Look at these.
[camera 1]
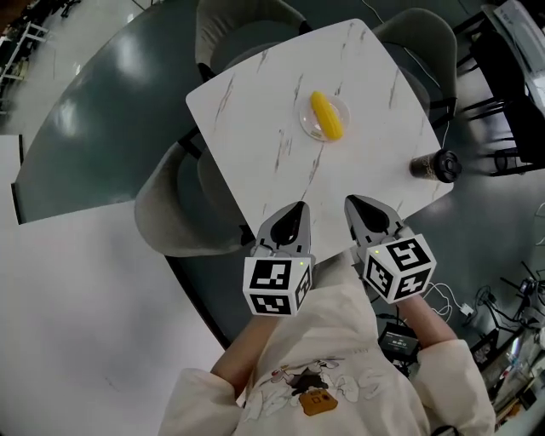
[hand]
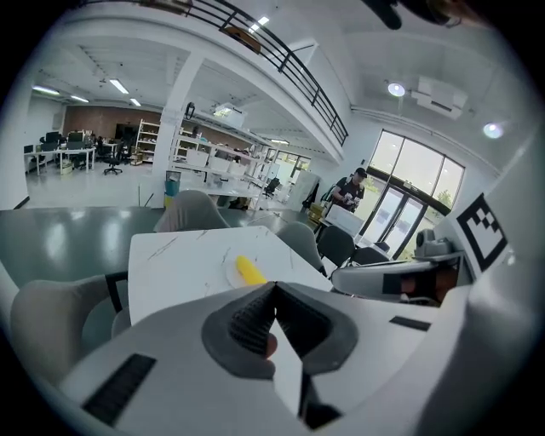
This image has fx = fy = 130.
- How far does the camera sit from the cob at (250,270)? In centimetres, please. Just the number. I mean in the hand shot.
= 40
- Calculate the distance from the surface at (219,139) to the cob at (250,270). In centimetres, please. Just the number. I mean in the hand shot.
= 722
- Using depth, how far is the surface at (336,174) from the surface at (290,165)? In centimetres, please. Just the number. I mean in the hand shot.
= 236
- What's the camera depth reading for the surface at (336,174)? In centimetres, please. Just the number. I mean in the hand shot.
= 452
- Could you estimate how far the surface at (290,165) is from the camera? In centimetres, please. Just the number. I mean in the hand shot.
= 598
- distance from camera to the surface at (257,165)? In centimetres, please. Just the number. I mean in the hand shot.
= 296
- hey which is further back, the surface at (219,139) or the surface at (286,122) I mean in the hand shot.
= surface at (219,139)
